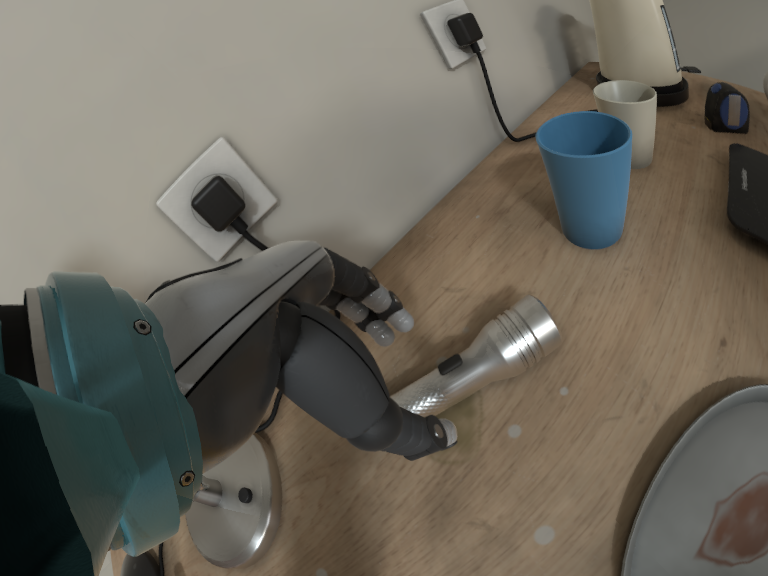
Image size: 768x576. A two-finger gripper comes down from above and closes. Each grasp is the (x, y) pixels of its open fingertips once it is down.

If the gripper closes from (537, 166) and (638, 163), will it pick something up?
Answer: Yes

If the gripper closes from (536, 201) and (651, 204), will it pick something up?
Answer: No

